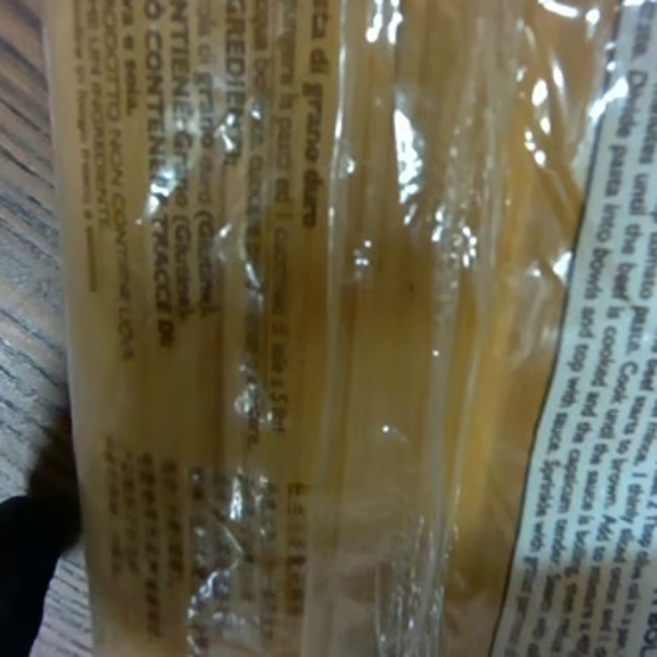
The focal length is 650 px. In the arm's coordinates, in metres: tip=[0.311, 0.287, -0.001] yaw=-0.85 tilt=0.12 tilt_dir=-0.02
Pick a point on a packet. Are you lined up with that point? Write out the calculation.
Packet: pixel (386, 241)
Going straight down, the gripper lands at: (358, 533)
Gap right in the picture ≈ 0.000 m
Gap up in the picture ≈ 0.049 m
Picture right, in the arm's axes = (cos(yaw), sin(yaw)) = (cos(-0.85), sin(-0.85)) = (0.660, -0.751)
Picture up, in the arm's axes = (-sin(yaw), cos(yaw)) = (0.751, 0.660)
Move = gap right × picture right + gap up × picture up = 0.000 × (0.660, -0.751) + 0.049 × (0.751, 0.660) = (0.037, 0.032) m
Target = tip + move = (0.311, 0.287) + (0.037, 0.032) = (0.348, 0.319) m
Distance to move = √(0.037² + 0.032²) = 0.049 m
Lined up (within 0.02 m)? 0.049 ≥ 0.02, so no
